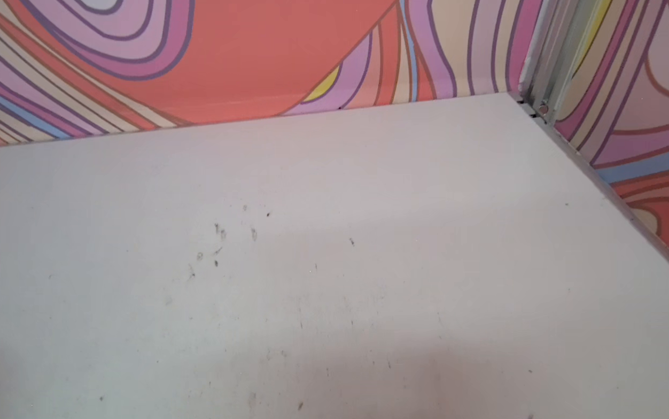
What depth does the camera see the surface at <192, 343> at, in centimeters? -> The camera is 21.0 cm from the surface at <192, 343>.
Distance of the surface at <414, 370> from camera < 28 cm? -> Yep.
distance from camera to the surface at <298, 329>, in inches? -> The camera is 8.4 in from the surface at <298, 329>.
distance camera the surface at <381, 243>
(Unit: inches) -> Approximately 10.2 in.
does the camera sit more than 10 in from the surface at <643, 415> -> Nope.
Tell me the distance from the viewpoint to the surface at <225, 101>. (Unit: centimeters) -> Roughly 41.8 cm from the viewpoint.
